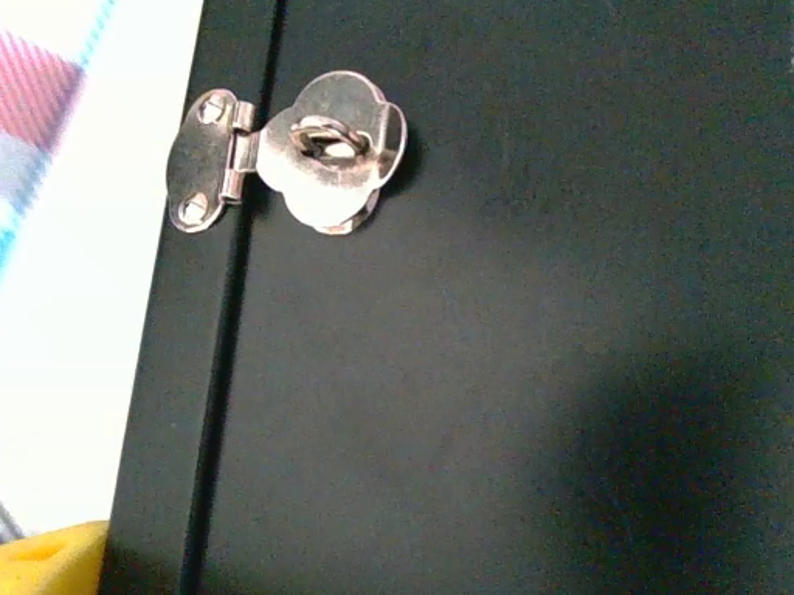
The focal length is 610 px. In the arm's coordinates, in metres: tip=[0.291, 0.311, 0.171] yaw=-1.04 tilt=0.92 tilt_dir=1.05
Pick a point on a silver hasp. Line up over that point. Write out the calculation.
Silver hasp: at (293, 151)
Where the gripper would land: (402, 544)
Gap right in the picture ≈ -0.001 m
Gap up in the picture ≈ 0.055 m
Picture right, in the arm's axes = (cos(yaw), sin(yaw)) = (cos(-1.04), sin(-1.04)) = (0.506, -0.862)
Picture up, in the arm's axes = (-sin(yaw), cos(yaw)) = (0.862, 0.506)
Move = gap right × picture right + gap up × picture up = -0.001 × (0.506, -0.862) + 0.055 × (0.862, 0.506) = (0.047, 0.029) m
New position = tip + move = (0.291, 0.311) + (0.047, 0.029) = (0.338, 0.340) m
Distance to move = √(0.047² + 0.029²) = 0.055 m
Lined up already (within 0.02 m)? 0.055 ≥ 0.02, so no
